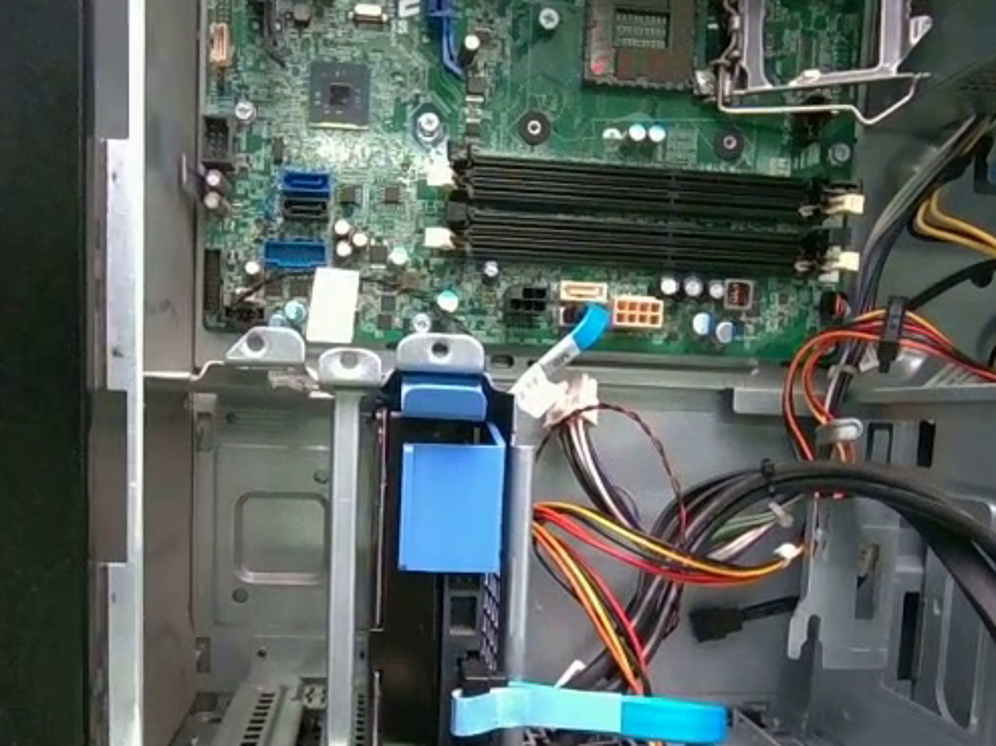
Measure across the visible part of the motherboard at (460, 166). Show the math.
Physical span ≈ 23.9 cm
Opposite edges: (200, 158), (847, 179)
Span in the image = √((847 − 200)² + (179 − 158)²) = 647 px
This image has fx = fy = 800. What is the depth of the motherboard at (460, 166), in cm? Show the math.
Depth = focal length × physical span / span in the image = 800 × 23.9 / 647 = 29.6 cm
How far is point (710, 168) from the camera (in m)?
0.298
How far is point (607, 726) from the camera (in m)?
0.159
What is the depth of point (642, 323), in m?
0.294
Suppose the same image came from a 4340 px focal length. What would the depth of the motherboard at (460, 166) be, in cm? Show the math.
Depth = focal length × physical span / span in the image = 4340 × 23.9 / 647 = 160.3 cm
